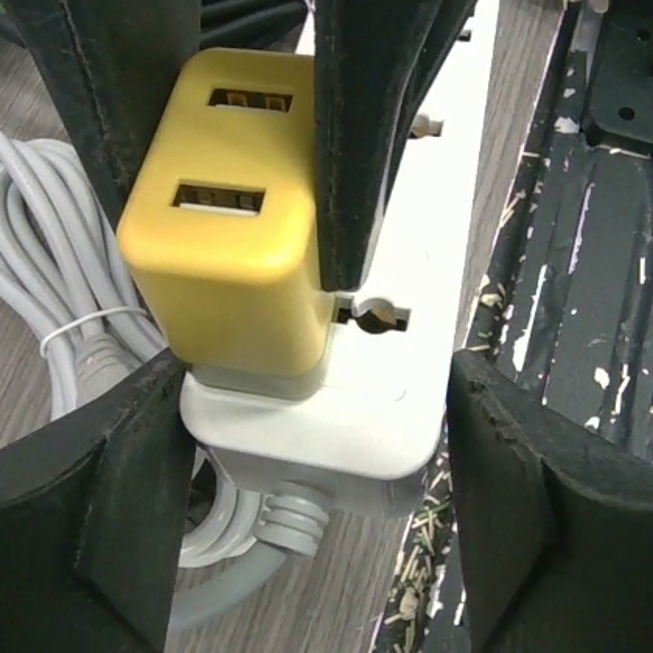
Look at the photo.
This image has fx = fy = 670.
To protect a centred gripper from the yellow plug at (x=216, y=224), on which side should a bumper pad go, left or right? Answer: Left.
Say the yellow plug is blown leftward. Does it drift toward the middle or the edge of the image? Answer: The edge.
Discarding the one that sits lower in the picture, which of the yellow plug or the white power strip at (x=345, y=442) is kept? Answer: The yellow plug.
